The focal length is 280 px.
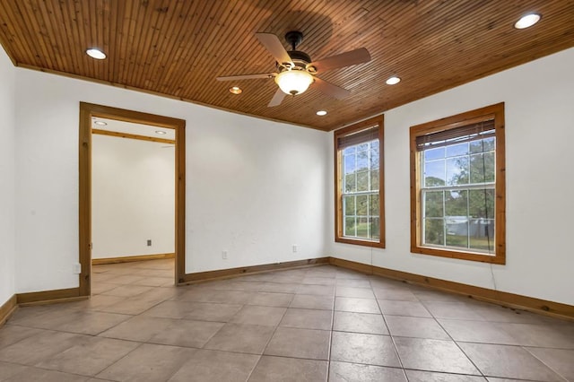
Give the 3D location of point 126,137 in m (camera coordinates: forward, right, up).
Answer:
(6.04, -3.46, 1.15)

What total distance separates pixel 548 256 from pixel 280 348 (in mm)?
2983

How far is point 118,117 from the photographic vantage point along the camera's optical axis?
384 centimetres

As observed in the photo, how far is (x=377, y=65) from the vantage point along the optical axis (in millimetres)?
3217

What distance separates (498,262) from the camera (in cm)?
332

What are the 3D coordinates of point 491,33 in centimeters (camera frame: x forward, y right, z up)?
(263, 192, 148)

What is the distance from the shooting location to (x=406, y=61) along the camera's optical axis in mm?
3143

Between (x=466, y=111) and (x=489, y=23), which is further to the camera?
(x=466, y=111)

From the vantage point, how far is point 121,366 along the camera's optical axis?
6.61 ft

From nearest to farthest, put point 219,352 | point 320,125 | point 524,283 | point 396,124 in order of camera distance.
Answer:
point 219,352 < point 524,283 < point 396,124 < point 320,125

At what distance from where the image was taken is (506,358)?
2.12 meters

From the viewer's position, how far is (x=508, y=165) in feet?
10.8

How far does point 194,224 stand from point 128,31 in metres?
2.63

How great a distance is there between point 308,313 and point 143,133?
5116 millimetres

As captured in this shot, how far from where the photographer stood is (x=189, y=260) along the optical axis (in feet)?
13.9

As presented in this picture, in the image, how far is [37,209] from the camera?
10.8 feet

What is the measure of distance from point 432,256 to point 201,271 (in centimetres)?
344

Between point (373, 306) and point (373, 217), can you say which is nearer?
point (373, 306)

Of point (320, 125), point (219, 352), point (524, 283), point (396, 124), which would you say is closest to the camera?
point (219, 352)

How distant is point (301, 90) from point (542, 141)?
271cm

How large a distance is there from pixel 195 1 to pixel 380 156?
11.7ft

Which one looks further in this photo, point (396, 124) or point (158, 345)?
point (396, 124)

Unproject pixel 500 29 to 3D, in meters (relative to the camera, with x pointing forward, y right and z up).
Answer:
(2.56, 1.95, 1.48)
